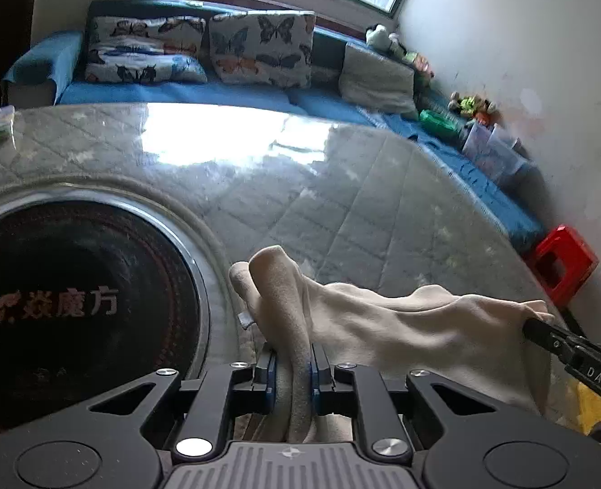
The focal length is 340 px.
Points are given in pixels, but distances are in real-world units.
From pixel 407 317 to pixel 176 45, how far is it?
179.1cm

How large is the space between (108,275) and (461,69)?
9.028 feet

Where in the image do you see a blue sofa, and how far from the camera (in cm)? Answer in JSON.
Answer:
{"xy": [218, 87], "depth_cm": 147.1}

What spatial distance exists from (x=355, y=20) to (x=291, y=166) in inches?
111.89

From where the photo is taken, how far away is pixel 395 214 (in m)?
0.414

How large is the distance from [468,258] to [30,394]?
47.1 cm

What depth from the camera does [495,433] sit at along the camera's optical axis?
2.19 inches

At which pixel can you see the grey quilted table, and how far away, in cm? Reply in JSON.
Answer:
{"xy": [336, 205], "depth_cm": 38.0}

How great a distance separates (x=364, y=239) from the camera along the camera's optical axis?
350 mm

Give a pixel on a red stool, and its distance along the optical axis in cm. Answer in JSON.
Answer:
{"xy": [562, 263], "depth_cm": 141.6}

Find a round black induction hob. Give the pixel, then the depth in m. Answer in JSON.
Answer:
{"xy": [56, 309], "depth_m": 0.184}

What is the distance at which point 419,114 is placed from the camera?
222.1 centimetres

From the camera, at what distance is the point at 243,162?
0.386 meters

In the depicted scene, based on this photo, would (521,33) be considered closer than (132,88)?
No

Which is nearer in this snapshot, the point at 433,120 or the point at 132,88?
the point at 132,88

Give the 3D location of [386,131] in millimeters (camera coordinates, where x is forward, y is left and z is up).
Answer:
(656, -178, 236)

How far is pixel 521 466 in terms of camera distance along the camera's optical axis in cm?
4.3

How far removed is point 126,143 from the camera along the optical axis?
34.4cm

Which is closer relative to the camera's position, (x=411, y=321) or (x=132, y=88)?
(x=411, y=321)

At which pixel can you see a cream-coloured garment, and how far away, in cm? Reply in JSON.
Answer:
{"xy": [404, 327], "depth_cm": 20.8}

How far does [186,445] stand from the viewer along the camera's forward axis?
0.190 ft

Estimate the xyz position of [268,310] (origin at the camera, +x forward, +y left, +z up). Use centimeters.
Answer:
(14.7, 1.4, -2.9)
